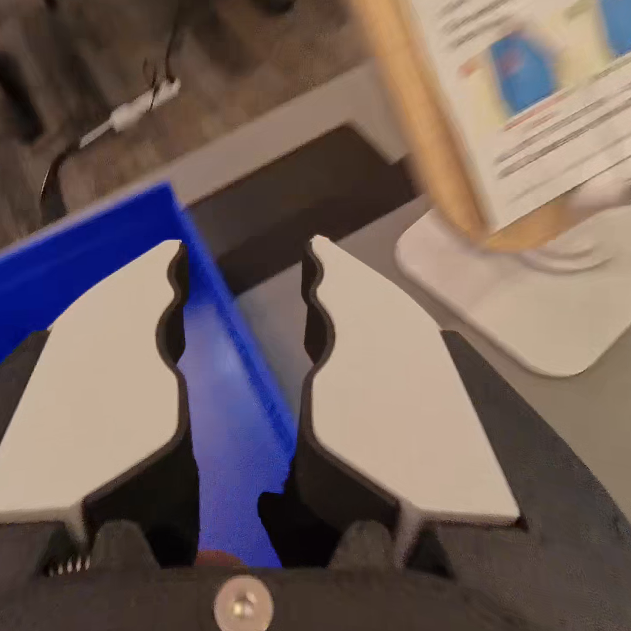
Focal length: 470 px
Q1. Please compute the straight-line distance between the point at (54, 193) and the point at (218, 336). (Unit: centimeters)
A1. 132.5cm.

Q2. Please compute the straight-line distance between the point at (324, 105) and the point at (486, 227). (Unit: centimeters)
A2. 34.0cm.

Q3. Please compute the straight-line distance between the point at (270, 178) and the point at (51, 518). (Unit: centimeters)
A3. 44.2cm.

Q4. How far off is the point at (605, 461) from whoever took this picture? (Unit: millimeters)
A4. 356mm.

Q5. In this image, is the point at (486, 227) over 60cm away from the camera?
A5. No.

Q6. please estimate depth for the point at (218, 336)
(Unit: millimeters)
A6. 397mm.

